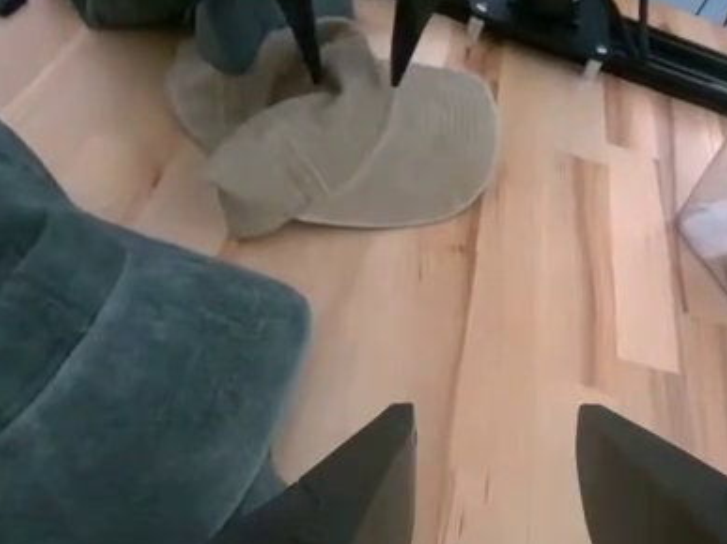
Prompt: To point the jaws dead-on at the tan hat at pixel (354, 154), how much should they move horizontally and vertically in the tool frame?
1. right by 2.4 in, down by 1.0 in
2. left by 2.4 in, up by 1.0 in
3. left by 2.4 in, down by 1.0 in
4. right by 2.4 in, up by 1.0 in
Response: 2. left by 2.4 in, up by 1.0 in

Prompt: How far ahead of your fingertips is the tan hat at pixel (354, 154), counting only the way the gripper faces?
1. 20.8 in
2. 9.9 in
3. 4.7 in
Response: 2. 9.9 in

